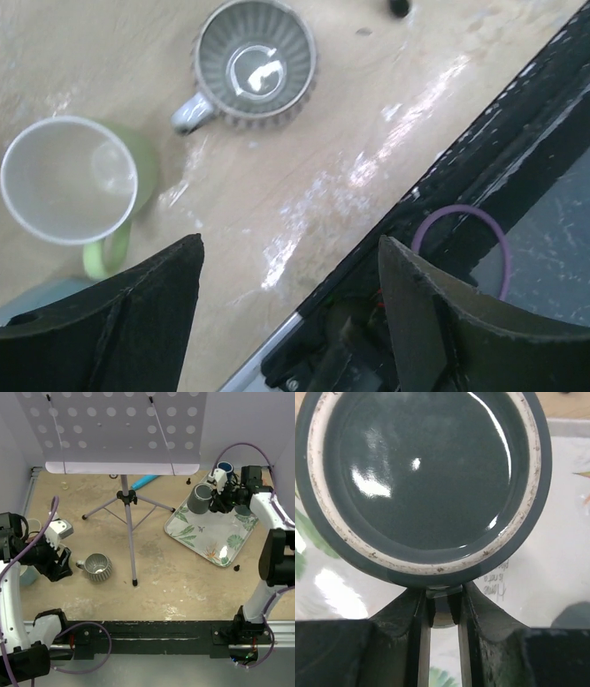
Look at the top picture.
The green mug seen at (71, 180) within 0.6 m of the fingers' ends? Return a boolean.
true

